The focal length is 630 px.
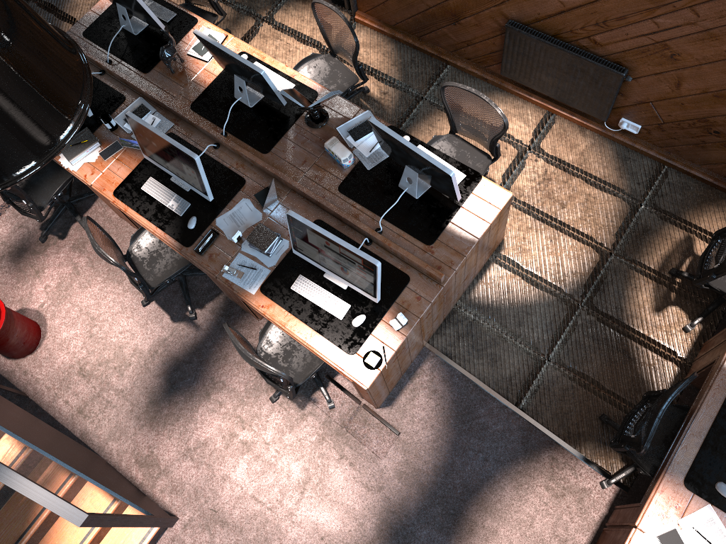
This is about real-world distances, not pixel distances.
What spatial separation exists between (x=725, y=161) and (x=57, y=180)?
5427 mm

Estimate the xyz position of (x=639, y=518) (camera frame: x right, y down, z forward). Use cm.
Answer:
(159, 142, 361)

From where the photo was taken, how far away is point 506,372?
474 cm

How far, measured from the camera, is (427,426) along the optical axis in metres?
4.65

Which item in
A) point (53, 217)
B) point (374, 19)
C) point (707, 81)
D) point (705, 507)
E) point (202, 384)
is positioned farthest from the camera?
point (374, 19)

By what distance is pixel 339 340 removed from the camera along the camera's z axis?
4.21 metres

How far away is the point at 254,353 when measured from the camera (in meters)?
4.20

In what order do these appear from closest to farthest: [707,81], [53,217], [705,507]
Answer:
[705,507]
[707,81]
[53,217]

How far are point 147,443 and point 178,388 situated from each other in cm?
47

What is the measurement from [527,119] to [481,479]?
3.09m

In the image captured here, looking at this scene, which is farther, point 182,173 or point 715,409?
point 182,173

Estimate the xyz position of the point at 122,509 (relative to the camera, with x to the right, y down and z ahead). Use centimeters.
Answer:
(-155, 153, 405)

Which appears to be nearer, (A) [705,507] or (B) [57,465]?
(A) [705,507]

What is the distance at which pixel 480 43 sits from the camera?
17.9 feet

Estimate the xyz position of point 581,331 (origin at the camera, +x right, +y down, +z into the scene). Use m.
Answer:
(1.67, 0.46, 4.79)

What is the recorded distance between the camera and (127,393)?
198 inches

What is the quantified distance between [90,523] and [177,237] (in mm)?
2022

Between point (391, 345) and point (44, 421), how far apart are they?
9.69ft

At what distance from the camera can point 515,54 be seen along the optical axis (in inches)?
204

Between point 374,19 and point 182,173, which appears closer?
point 182,173

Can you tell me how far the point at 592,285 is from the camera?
493cm

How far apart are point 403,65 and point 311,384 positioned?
3123 mm

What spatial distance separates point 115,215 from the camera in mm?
5675
